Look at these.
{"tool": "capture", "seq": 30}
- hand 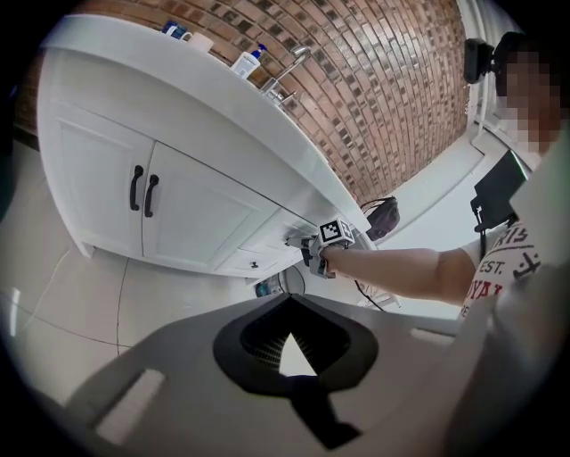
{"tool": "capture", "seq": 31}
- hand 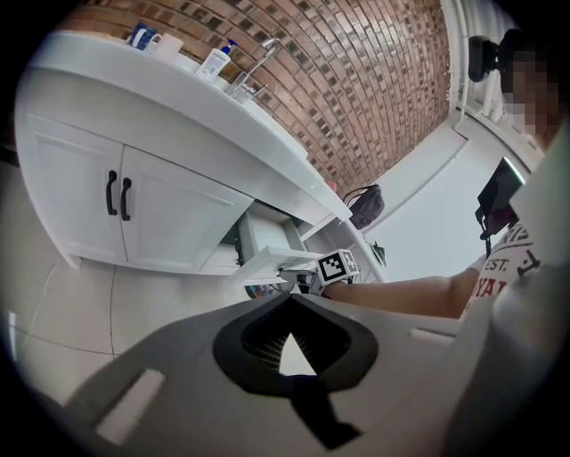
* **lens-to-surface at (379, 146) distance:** 99.0 cm.
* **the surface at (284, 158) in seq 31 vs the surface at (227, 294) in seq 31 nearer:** The surface at (284, 158) in seq 31.
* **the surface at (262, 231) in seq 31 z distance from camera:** 47.3 cm.
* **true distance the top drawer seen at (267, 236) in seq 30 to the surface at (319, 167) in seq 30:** 28.2 cm.
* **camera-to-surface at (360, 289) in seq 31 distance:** 24.2 cm.
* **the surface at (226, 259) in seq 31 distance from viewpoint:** 53.4 cm.
